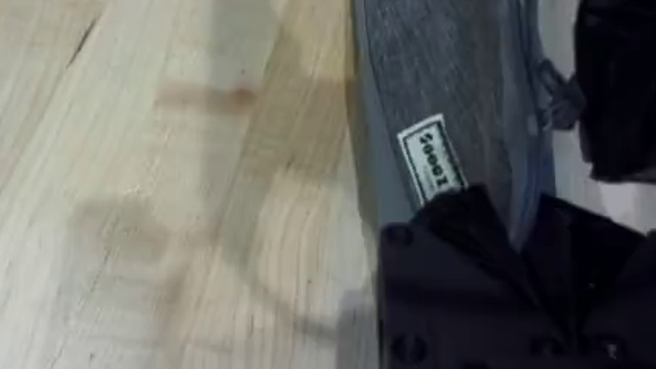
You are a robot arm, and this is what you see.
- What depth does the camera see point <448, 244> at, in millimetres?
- About 154 mm.
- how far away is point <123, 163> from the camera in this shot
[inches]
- About 10.0 in.
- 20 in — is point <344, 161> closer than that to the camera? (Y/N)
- Y.
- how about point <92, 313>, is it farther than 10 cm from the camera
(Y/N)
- Y.
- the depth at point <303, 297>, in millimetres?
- About 233 mm.
